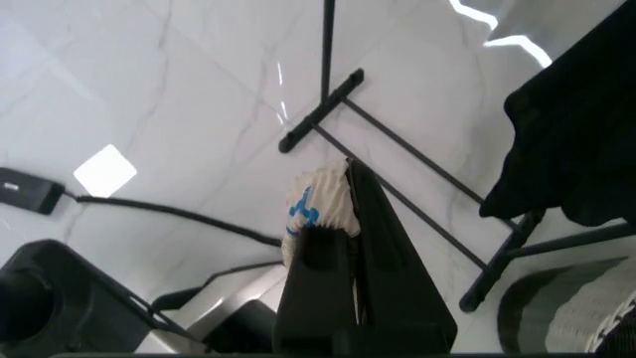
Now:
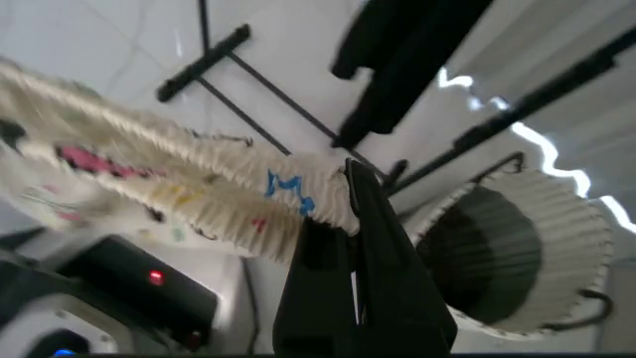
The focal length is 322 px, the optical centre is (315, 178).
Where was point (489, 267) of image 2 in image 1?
out of view
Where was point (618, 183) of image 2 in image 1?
out of view
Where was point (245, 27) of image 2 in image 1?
[359, 72]
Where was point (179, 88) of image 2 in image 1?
[299, 138]
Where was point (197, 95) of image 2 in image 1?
[315, 144]
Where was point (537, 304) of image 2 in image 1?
out of view
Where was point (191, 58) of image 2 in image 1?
[310, 108]
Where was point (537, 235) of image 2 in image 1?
out of view
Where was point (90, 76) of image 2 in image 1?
[223, 132]
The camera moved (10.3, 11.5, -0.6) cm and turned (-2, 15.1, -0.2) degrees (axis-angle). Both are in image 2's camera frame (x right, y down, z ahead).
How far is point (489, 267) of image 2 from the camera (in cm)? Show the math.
Match in image 1: out of view, so can't triangulate
Depth by eye ≈ 95.1 cm
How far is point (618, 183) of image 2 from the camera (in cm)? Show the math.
Match in image 1: out of view, so can't triangulate
Depth by eye ≈ 128.3 cm
